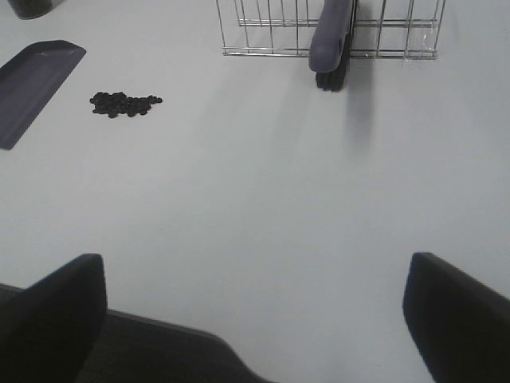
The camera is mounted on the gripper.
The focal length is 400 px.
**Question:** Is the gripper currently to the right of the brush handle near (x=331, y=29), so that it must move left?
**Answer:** No

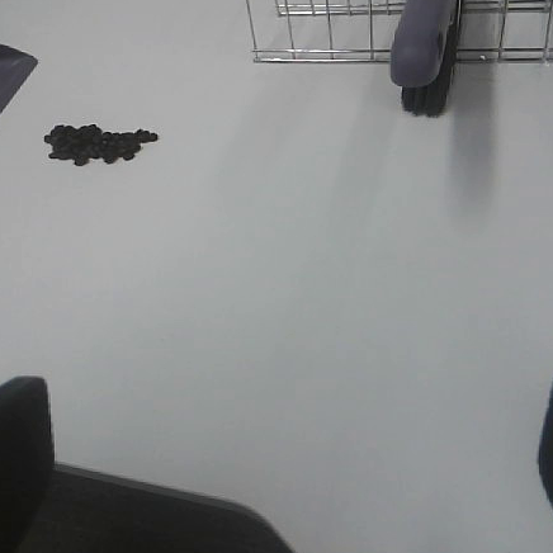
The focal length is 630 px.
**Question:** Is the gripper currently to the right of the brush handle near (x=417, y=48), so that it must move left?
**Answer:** No

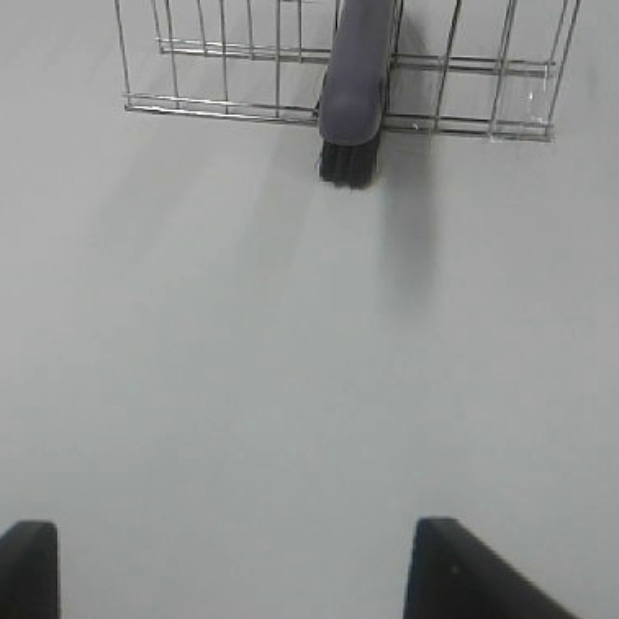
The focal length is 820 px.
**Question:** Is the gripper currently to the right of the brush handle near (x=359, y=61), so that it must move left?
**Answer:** No

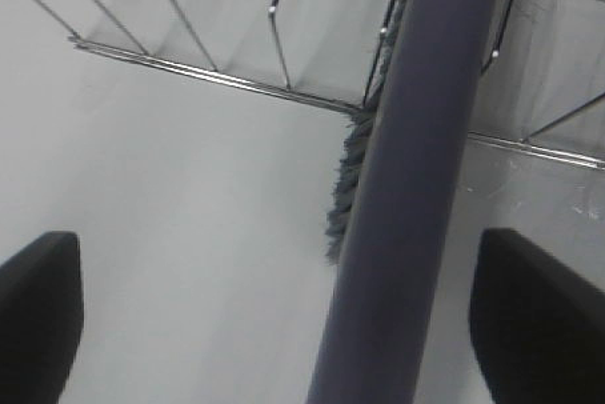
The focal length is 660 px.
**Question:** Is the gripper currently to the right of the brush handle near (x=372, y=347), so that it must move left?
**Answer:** No

